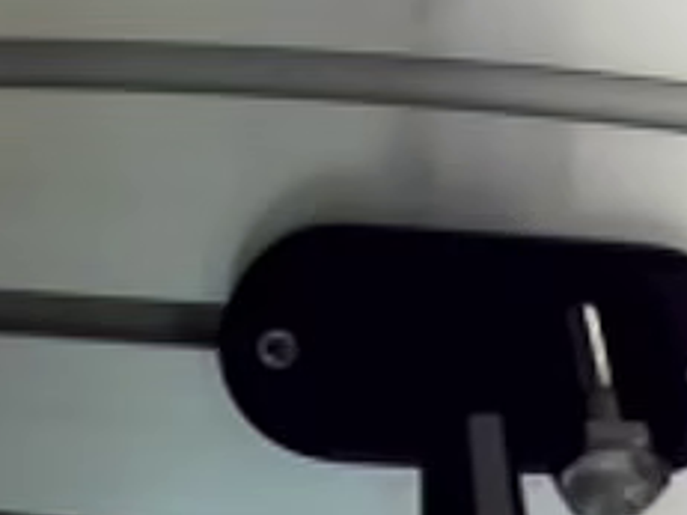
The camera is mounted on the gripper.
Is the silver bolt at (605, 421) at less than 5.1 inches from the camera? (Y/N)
N
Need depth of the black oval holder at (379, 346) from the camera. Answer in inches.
8.2 inches
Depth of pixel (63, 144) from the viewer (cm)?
21.5 centimetres
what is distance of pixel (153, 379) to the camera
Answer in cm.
22.5 centimetres
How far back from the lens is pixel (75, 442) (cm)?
23.0 centimetres
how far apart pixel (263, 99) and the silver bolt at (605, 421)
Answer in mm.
86 millimetres
